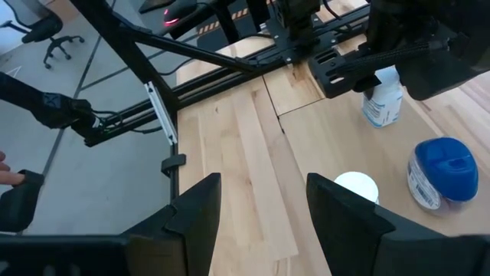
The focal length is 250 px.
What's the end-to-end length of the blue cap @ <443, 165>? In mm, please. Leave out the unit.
64
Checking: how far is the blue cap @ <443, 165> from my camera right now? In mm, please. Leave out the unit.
237
